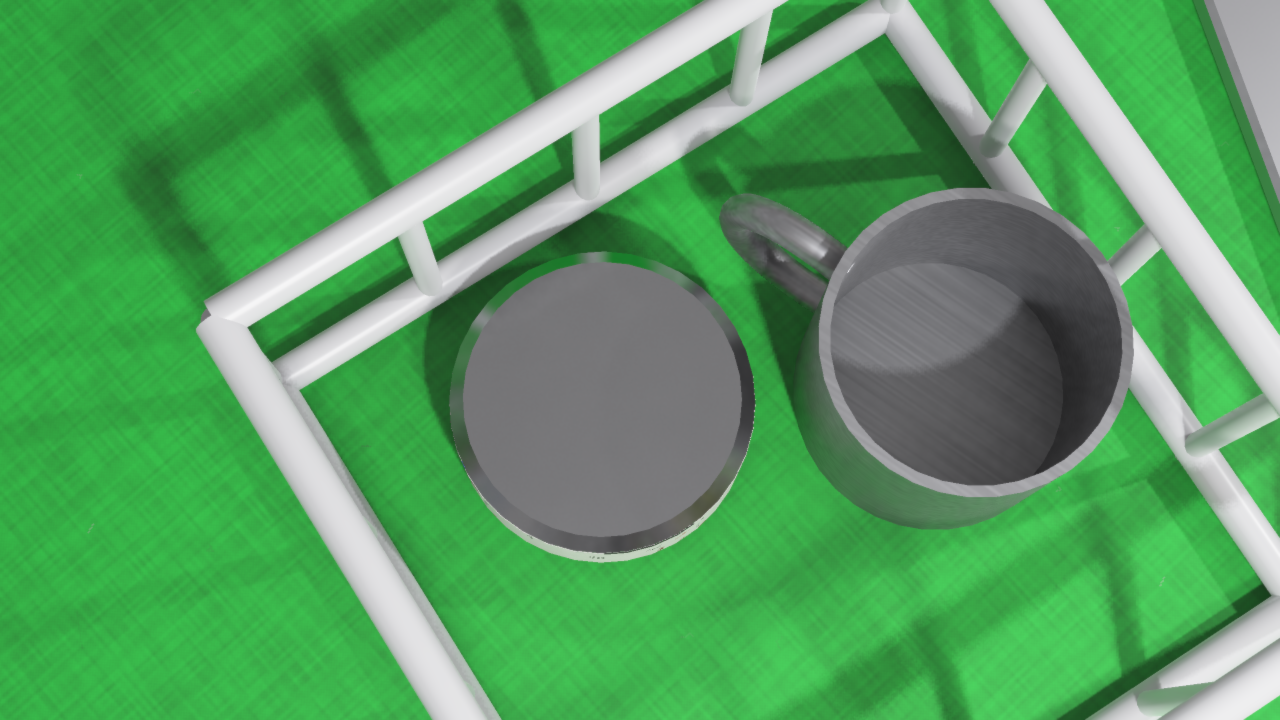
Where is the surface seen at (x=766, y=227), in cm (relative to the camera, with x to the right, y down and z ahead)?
(3.4, -3.5, 55.8)

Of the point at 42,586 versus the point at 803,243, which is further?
the point at 42,586

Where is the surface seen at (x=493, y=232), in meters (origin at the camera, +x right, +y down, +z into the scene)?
(-0.043, -0.037, 0.611)

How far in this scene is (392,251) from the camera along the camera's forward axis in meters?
0.621

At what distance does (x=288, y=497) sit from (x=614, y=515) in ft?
0.331

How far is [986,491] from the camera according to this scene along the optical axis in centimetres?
53.4

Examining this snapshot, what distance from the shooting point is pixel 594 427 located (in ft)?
1.893

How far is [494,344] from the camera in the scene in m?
0.581

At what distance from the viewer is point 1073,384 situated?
598 millimetres

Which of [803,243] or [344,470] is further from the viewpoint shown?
[344,470]

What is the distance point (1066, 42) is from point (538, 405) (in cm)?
17.1

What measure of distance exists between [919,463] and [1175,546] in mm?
78

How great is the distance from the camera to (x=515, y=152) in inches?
20.61

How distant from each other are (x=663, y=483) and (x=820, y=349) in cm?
6.4

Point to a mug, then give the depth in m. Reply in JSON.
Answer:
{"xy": [946, 349], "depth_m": 0.614}

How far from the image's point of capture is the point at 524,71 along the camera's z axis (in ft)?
2.075

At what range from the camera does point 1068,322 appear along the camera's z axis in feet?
1.940
